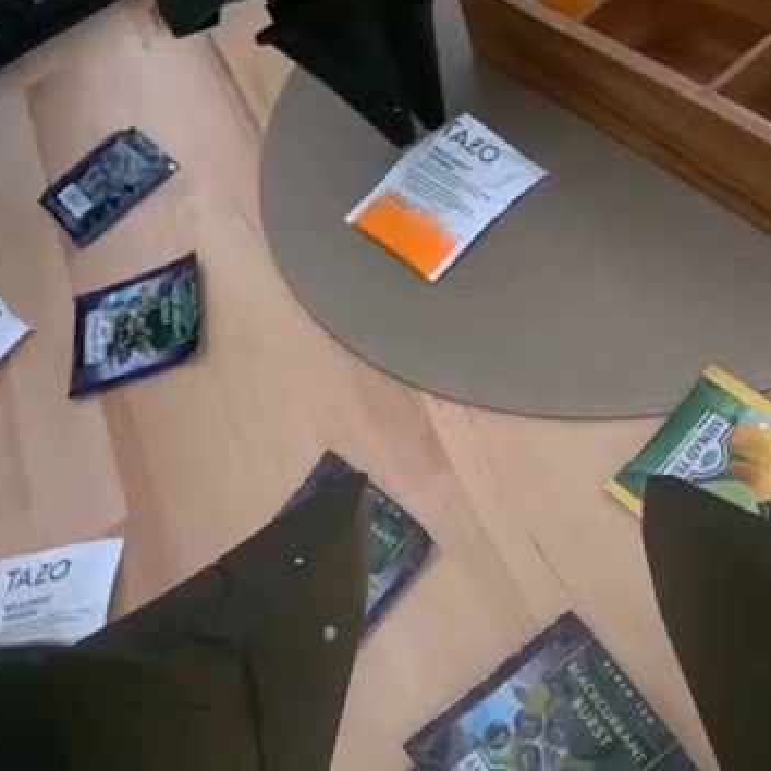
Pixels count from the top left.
the white-and-orange tea packet at x=458, y=179 - width	83 mm.
